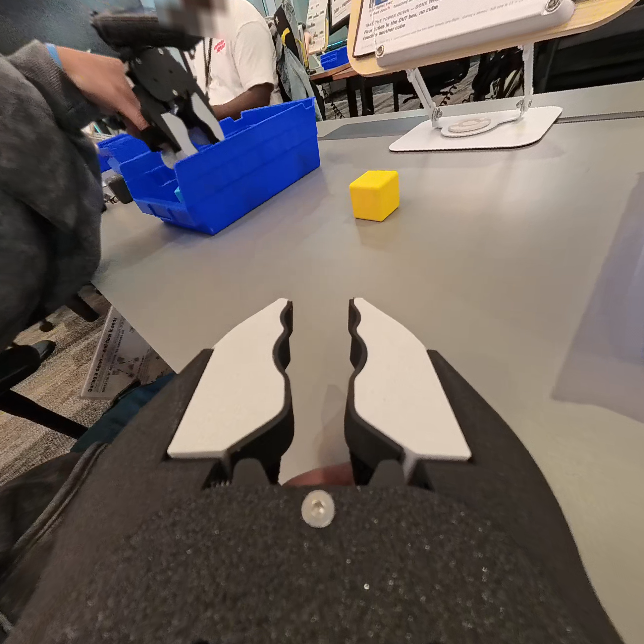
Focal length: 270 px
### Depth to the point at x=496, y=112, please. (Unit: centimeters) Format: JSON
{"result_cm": 47.8}

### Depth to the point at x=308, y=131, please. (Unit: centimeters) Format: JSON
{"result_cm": 46.6}

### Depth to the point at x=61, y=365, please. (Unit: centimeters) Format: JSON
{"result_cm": 151.7}

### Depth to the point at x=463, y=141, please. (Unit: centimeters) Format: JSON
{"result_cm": 41.7}

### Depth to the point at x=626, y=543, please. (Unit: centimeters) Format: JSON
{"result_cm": 10.3}

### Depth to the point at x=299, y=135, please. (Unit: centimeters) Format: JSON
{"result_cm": 45.6}

